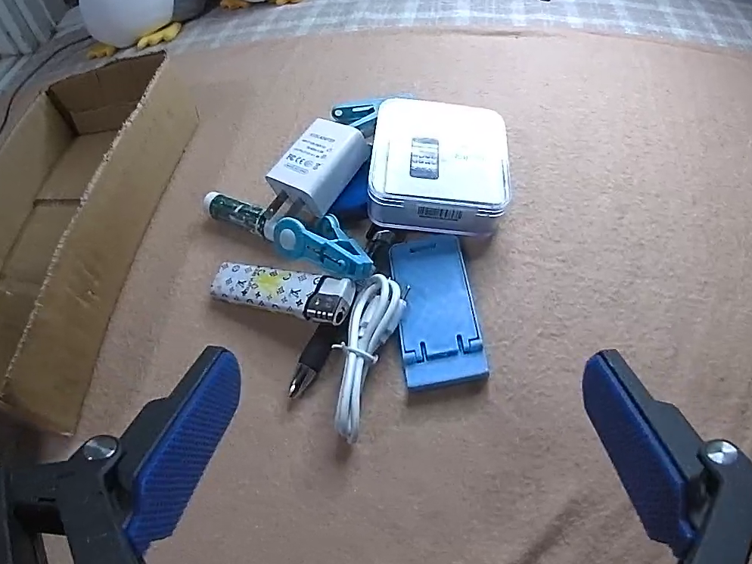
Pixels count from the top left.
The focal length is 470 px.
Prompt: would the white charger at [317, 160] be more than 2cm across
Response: Yes

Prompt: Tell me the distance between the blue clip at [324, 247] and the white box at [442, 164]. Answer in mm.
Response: 70mm

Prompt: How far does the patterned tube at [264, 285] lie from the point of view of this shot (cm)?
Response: 22cm

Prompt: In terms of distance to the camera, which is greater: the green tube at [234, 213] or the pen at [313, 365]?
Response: The green tube

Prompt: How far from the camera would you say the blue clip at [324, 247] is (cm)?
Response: 22cm

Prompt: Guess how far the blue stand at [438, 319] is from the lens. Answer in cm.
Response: 21cm

